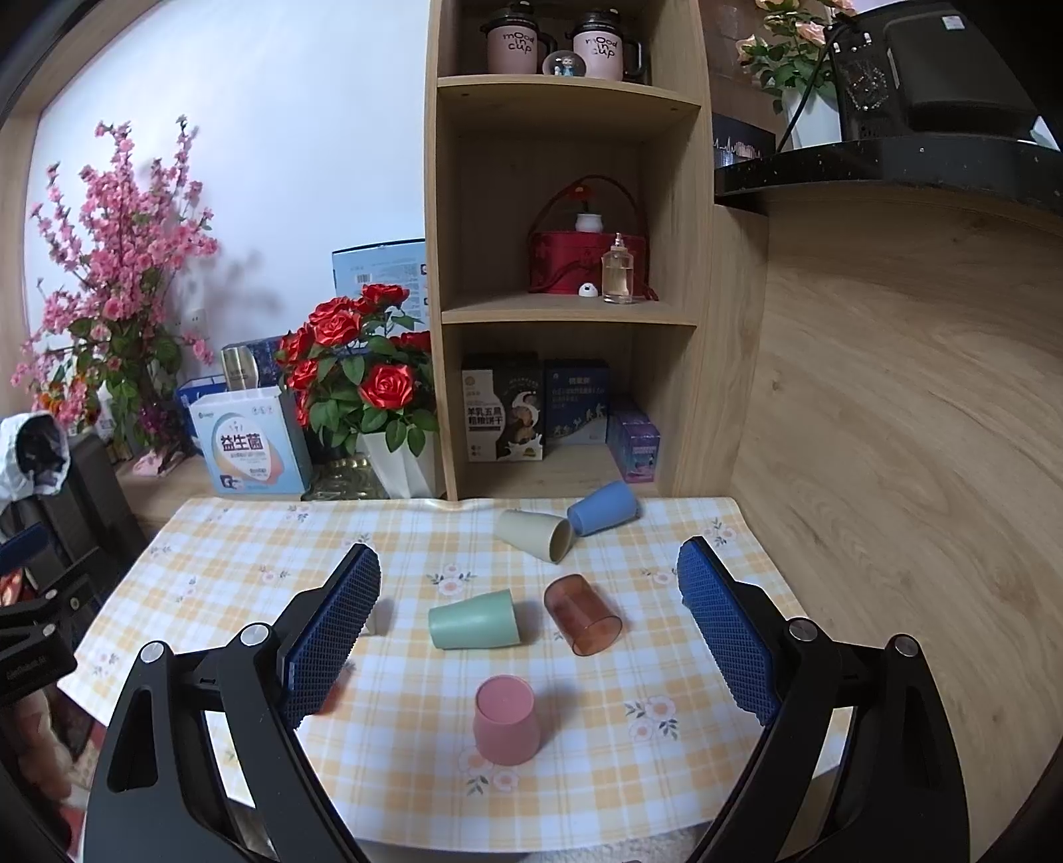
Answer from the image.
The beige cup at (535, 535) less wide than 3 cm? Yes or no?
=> No
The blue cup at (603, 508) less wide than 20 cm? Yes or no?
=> Yes
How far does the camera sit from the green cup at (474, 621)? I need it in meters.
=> 0.449
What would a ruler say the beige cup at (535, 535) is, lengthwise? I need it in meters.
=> 0.127
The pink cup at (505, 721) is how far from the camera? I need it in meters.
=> 0.291
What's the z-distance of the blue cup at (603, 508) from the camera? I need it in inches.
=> 26.1
